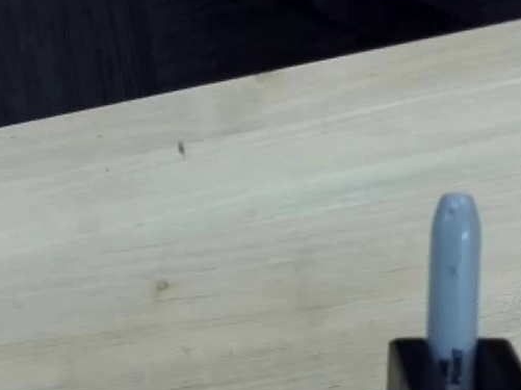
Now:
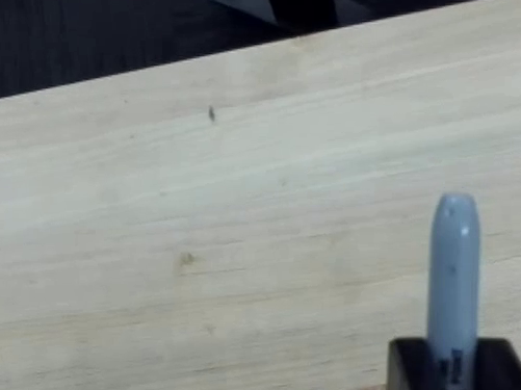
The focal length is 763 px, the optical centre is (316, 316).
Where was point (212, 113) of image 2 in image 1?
[182, 148]
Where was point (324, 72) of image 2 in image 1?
[287, 108]
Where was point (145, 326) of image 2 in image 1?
[126, 347]
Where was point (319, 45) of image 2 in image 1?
[281, 82]
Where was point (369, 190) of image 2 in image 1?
[330, 221]
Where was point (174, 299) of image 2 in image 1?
[152, 322]
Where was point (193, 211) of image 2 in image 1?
[168, 241]
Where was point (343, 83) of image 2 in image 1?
[304, 119]
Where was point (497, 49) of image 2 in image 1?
[447, 87]
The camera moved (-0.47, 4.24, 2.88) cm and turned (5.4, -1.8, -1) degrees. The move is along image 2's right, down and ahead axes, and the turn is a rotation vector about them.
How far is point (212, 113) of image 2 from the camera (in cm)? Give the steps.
Same point in image 1: (182, 148)
Lens distortion: small
Without the rotation = (182, 148) rotated by (-5.4, 1.8, 1) degrees = (211, 221)
Disparity in y = 221 − 113 = 108 px
Pixels from centre = 221 − 316 = -95 px
Depth = (focal length × move down − pixels from centre × move ahead) ÷ disparity = (763 × 4.24 − (-95) × 2.88) ÷ 108 = (3235.12 − (-273.6)) ÷ 108 = 3508.72 ÷ 108 = 32.5 cm
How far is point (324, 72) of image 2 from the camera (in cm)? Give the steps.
Same point in image 1: (287, 108)
Lens distortion: small
Without the rotation = (287, 108) rotated by (-5.4, 1.8, 1) degrees = (314, 183)
Disparity in y = 183 − 72 = 111 px
Pixels from centre = 183 − 316 = -133 px
Depth = (focal length × move down − pixels from centre × move ahead) ÷ disparity = (763 × 4.24 − (-133) × 2.88) ÷ 111 = (3235.12 − (-383.04)) ÷ 111 = 3618.16 ÷ 111 = 32.6 cm
